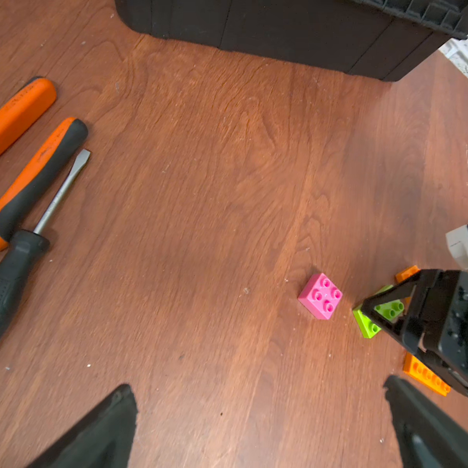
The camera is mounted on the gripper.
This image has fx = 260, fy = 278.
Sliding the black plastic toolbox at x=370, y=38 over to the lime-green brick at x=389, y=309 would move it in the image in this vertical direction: down.
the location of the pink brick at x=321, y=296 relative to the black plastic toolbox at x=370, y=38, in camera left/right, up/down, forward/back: 6.9 cm left, 27.4 cm down and 5.0 cm back
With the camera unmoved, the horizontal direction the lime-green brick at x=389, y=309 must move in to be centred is left.
